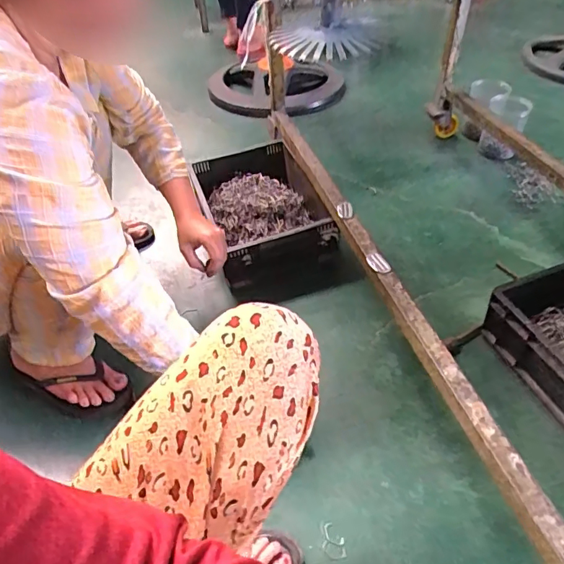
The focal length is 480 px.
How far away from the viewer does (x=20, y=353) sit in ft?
2.544

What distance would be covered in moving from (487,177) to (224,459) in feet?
3.786

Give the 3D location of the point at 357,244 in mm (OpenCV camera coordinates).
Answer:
(131, -65, 826)

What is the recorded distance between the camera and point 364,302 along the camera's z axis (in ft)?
3.052

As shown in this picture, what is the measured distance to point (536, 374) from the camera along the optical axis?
75.4cm

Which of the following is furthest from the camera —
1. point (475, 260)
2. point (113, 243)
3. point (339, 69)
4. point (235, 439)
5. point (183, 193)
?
point (339, 69)

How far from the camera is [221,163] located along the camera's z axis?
1104 millimetres

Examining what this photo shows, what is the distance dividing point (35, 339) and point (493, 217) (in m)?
0.995

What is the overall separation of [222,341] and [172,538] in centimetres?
14.9

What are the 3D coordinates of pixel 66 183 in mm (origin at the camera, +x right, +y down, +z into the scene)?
(-229, -105, 506)

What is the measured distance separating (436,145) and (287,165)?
1.559ft

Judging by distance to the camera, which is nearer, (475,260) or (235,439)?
(235,439)

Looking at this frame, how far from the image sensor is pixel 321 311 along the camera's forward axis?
92.0 centimetres

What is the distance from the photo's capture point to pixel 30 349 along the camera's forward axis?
2.503ft

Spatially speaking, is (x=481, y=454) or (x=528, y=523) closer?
(x=528, y=523)

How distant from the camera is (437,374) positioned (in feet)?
2.098

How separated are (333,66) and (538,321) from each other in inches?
46.72

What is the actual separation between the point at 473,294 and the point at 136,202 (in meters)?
0.796

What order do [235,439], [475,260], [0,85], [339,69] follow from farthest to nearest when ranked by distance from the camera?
[339,69]
[475,260]
[0,85]
[235,439]

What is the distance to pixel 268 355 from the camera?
1.246 ft

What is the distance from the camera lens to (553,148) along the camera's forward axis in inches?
52.79

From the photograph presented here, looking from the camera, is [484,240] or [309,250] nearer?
[309,250]

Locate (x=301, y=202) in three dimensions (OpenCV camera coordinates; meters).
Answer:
(0.044, -0.179, 1.071)
